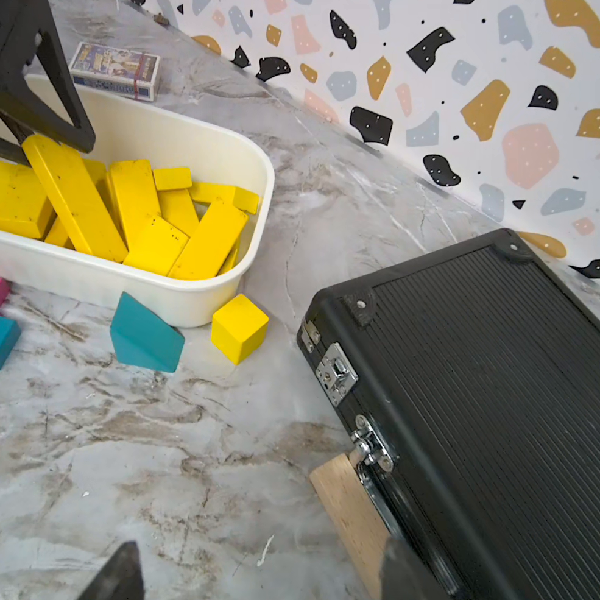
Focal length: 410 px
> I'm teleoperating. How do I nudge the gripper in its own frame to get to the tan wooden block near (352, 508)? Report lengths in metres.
0.053 metres right / 0.115 metres down / 0.115 metres forward
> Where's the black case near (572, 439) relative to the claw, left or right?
Right
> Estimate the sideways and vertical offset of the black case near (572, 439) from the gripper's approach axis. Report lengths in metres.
0.186 metres right / 0.079 metres down
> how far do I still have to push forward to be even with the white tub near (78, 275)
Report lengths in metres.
Approximately 0.187 metres
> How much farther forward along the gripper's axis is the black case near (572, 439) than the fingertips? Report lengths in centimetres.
Approximately 13.3 centimetres
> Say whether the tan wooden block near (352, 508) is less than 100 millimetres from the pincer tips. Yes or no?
No
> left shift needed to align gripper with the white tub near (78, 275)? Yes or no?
Yes
